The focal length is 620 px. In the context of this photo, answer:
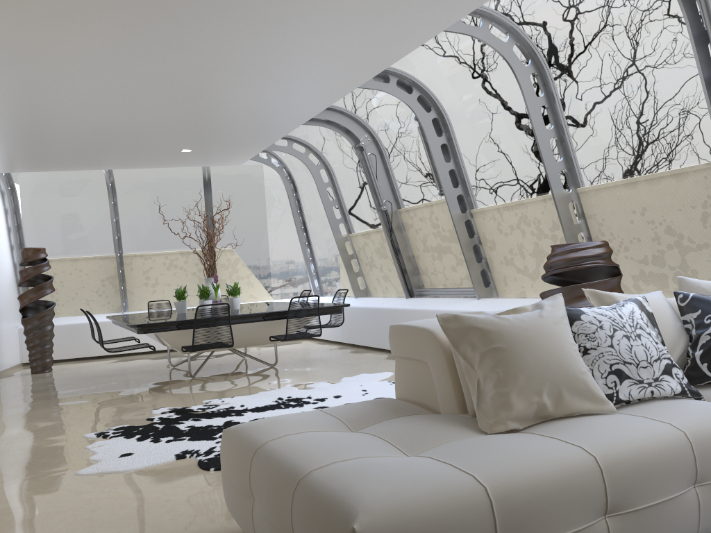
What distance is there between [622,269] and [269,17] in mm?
3612

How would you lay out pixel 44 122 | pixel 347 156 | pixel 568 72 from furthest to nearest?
pixel 347 156 > pixel 44 122 > pixel 568 72

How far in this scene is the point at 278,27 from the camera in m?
4.37

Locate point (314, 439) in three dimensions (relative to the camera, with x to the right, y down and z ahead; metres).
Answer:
(-0.16, 0.67, 2.38)

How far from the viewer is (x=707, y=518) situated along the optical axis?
2240mm

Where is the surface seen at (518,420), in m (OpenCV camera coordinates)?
(0.63, 0.60, 2.40)

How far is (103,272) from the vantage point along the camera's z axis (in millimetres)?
10508

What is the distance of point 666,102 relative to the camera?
181 inches

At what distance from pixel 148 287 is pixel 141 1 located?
7.57 meters

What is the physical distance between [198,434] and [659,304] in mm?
3246

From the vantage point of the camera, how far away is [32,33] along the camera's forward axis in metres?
4.18

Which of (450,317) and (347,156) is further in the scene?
(347,156)

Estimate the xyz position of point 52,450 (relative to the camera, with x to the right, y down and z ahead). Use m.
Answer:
(-2.18, 1.33, 4.43)

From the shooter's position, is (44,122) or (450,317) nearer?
(450,317)

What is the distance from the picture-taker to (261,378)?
7000 mm

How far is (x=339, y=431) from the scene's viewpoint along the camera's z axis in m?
2.60

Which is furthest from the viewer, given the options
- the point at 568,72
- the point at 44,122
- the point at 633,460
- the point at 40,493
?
the point at 44,122

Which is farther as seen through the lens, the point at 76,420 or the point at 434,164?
the point at 434,164

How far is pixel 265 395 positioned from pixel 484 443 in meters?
4.01

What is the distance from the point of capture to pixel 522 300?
6.29 m

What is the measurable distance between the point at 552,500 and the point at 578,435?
379 mm

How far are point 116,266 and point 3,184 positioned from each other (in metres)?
2.11

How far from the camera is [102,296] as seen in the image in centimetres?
1061
